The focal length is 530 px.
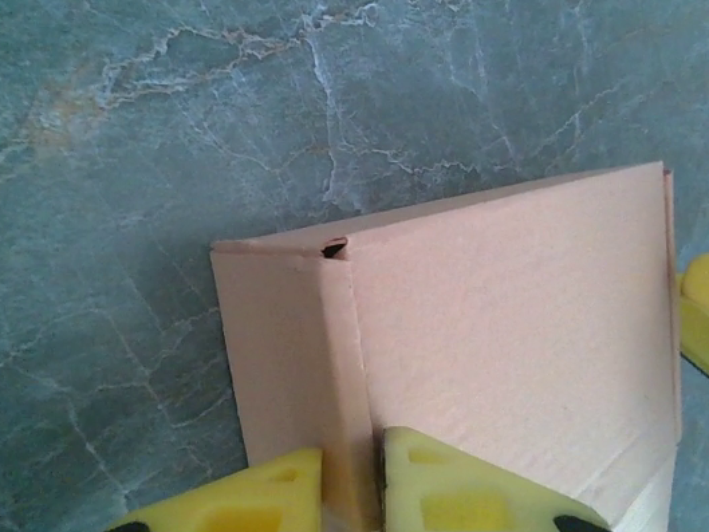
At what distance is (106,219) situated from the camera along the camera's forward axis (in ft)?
0.32

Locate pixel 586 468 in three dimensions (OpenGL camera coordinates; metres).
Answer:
(0.064, -0.056, -0.146)

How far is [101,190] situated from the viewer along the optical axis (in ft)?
0.32

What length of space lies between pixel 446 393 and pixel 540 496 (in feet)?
0.13

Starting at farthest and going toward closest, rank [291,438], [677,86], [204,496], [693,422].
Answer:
[693,422] > [677,86] > [291,438] > [204,496]

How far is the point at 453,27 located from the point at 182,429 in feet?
0.46

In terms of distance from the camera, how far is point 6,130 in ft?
0.29

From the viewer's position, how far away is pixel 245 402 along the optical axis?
0.11 meters

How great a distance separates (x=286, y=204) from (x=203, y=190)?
0.070ft

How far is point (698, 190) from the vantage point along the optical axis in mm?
333

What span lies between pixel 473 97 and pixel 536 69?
0.04 m

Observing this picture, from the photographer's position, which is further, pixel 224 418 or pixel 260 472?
pixel 224 418

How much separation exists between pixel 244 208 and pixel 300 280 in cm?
3.8

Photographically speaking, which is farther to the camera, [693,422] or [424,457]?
[693,422]

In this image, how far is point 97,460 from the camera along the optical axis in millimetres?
99

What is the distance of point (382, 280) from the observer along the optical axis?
0.09 metres

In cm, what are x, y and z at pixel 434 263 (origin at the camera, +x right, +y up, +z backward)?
(1.5, 0.1, -10.2)

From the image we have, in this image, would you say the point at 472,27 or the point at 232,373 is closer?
the point at 232,373

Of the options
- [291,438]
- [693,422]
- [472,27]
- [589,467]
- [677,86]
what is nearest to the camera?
[291,438]

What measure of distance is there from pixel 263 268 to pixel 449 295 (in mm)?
37

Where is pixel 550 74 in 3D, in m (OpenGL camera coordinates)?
(0.076, 0.075, -0.206)

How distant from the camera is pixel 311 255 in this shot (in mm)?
85

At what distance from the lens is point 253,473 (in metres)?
0.08
